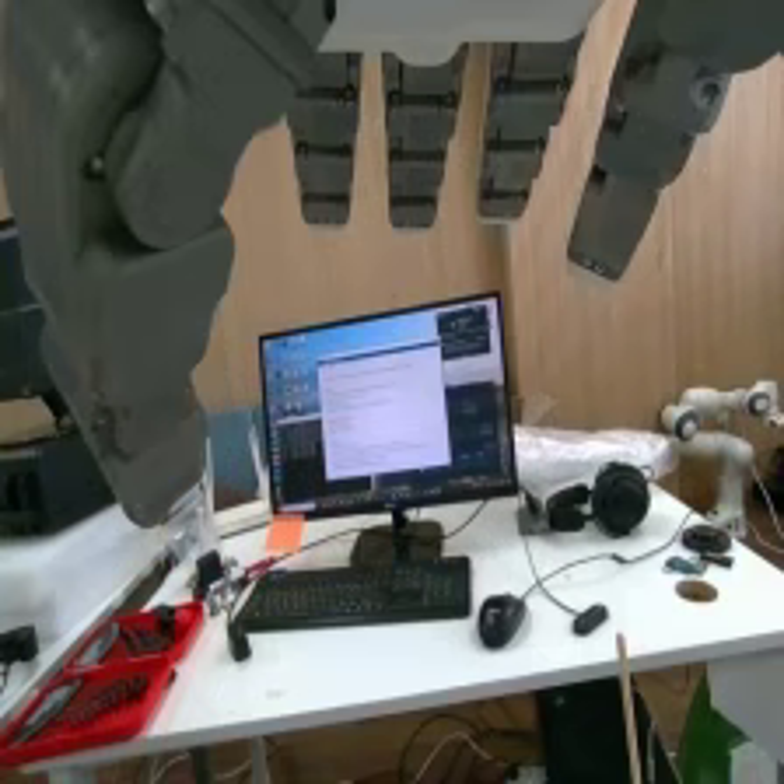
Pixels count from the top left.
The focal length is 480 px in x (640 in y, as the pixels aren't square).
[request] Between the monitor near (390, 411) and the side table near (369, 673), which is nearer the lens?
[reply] side table
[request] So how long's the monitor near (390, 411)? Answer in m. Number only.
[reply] 0.526
